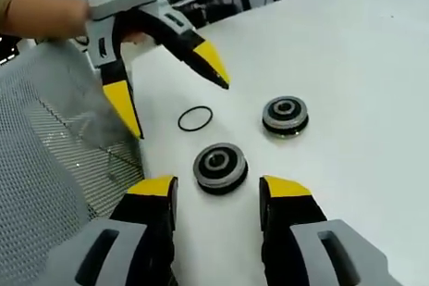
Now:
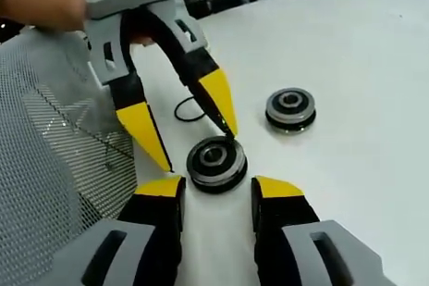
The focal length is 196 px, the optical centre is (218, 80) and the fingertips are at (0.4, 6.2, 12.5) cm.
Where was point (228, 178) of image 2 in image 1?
[231, 180]
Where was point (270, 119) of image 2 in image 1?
[266, 126]
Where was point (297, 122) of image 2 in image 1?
[291, 127]
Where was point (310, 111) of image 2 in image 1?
[303, 117]
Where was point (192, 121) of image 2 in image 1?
[195, 130]
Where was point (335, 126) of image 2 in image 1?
[327, 129]
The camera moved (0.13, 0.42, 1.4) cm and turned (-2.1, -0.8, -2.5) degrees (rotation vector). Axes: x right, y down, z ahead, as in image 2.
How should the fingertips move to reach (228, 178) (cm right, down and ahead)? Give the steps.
In image 1: (231, 180)
Lens distortion: too large to triangulate
Estimated depth ~ 11.4 cm
Right of the camera ~ 0.7 cm
Down from the camera ~ 6.3 cm
Offset = (right, down, depth) - fingertips = (0.7, 6.3, 11.4) - (0.4, 6.2, 12.5) = (0.3, 0.1, -1.1) cm
Between the fingers? yes
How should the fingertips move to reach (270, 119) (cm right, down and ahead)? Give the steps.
In image 1: (266, 126)
Lens distortion: small
Without the rotation = (266, 126) rotated by (2.1, 0.8, 2.5) degrees = (267, 121)
Parallax in x = 267 - 270 = -3 px, too small to triangulate
Estimated depth ~ 15.6 cm
Right of the camera ~ 4.3 cm
Down from the camera ~ 3.3 cm
Offset = (right, down, depth) - fingertips = (4.3, 3.3, 15.6) - (0.4, 6.2, 12.5) = (3.9, -2.9, 3.1) cm
Between the fingers? no
